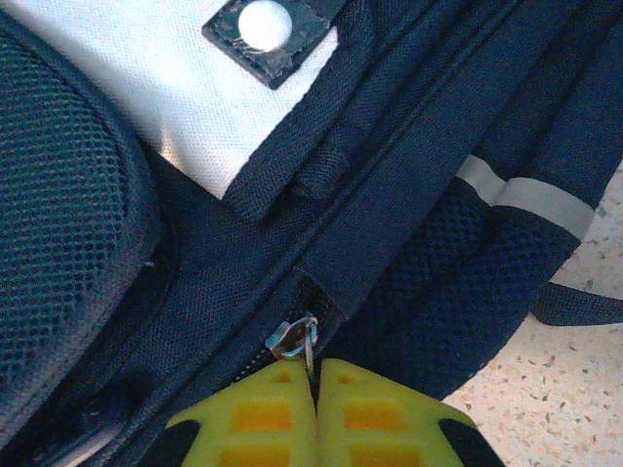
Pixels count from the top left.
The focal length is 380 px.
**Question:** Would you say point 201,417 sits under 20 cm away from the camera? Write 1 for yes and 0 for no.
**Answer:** 1

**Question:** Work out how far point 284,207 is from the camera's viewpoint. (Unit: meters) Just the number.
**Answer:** 0.101

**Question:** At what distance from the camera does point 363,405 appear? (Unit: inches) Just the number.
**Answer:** 2.8

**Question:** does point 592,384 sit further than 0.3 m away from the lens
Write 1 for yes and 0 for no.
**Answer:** 0

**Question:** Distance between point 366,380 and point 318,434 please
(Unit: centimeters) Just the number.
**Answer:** 2.0

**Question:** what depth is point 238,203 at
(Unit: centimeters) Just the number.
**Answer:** 9.8

